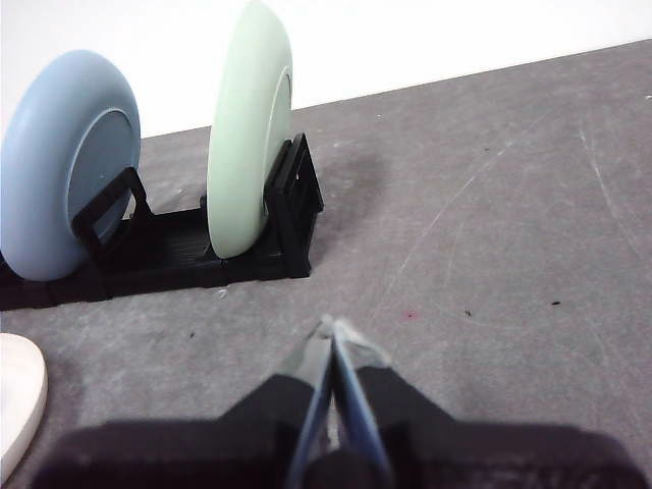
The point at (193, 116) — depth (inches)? It's roughly 31.7 in from the lens.
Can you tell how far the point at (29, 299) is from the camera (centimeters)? About 41.5 cm from the camera.
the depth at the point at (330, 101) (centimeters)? 76.7 cm, roughly.
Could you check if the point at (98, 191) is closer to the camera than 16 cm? nope
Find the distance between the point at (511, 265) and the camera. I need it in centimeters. Close to 32.8 cm.
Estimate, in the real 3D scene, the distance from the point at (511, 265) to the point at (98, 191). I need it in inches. ~13.7 in
